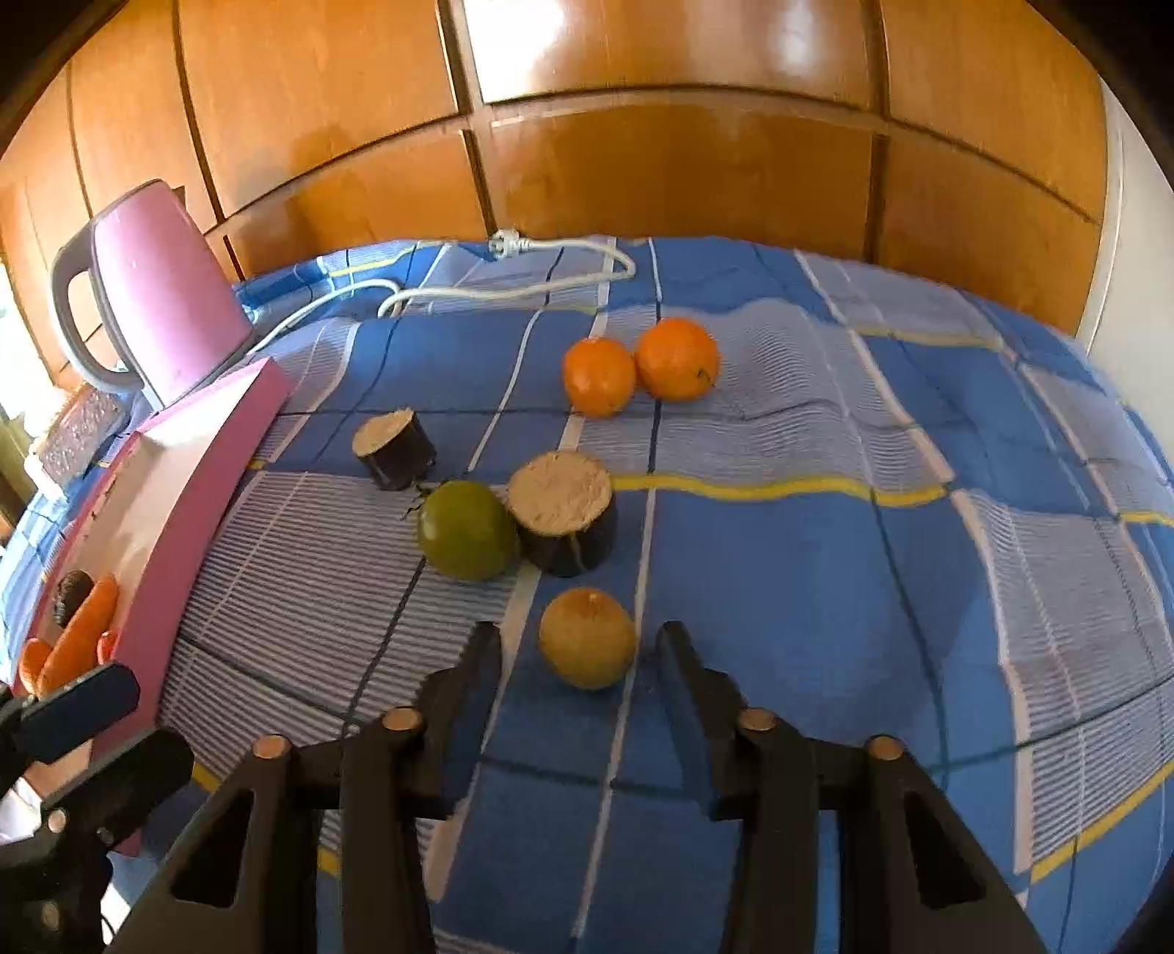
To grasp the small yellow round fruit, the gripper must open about 2.4 cm.
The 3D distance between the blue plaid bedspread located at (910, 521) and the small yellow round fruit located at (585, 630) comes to 13.4 cm.
